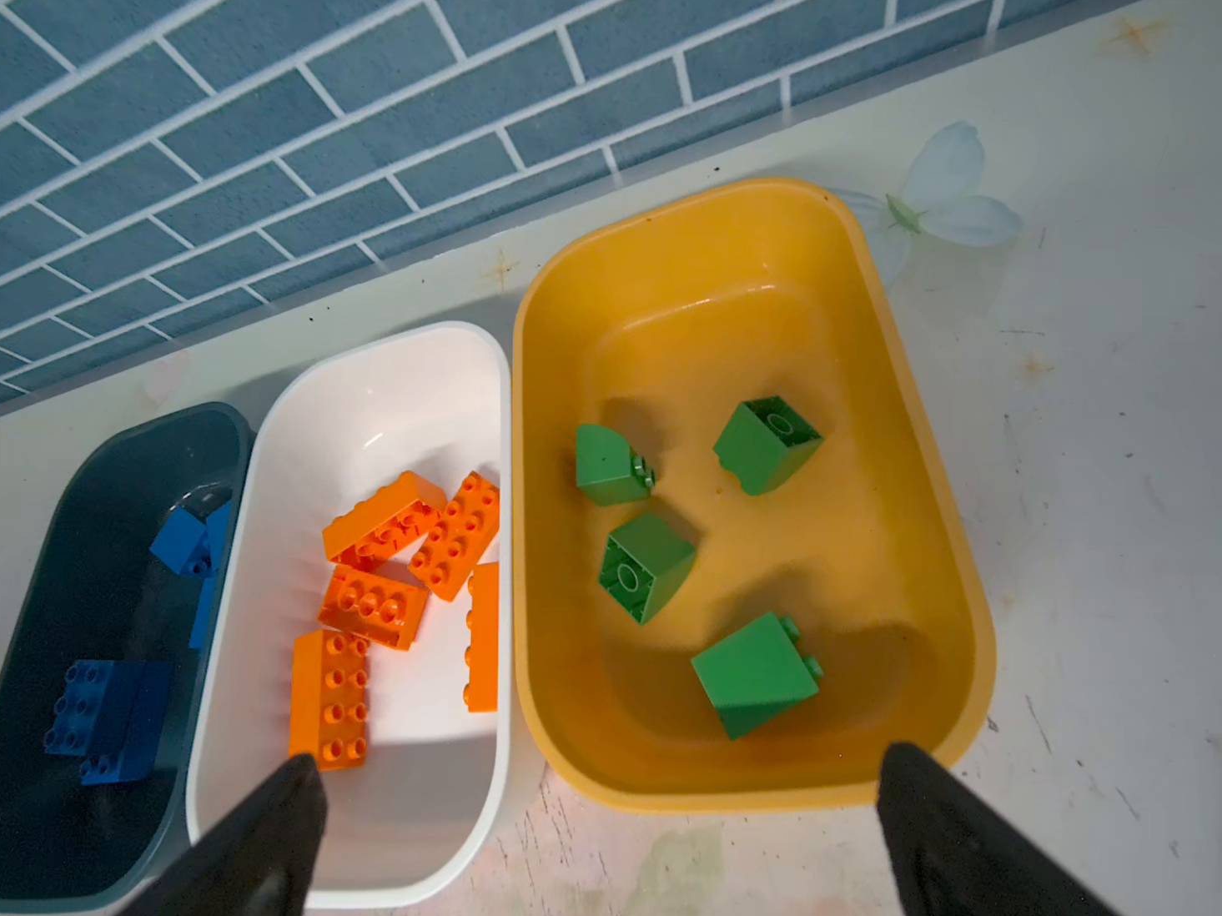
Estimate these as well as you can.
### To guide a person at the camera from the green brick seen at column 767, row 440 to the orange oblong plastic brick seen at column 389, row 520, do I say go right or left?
left

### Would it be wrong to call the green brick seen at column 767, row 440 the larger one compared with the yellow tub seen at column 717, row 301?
yes

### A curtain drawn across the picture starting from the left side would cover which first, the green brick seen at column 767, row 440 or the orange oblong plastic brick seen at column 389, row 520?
the orange oblong plastic brick

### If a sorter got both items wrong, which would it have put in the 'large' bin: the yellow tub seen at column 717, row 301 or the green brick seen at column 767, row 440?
the green brick

